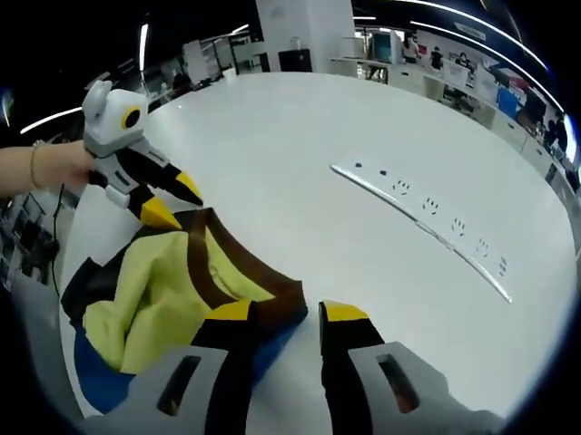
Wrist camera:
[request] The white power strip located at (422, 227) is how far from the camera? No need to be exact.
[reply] 6 in.
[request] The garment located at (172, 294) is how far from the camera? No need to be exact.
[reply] 5 in.
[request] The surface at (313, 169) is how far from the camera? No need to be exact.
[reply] 9 in.
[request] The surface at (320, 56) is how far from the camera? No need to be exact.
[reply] 71 in.
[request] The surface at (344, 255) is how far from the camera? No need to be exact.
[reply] 6 in.
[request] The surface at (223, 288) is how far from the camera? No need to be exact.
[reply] 6 in.
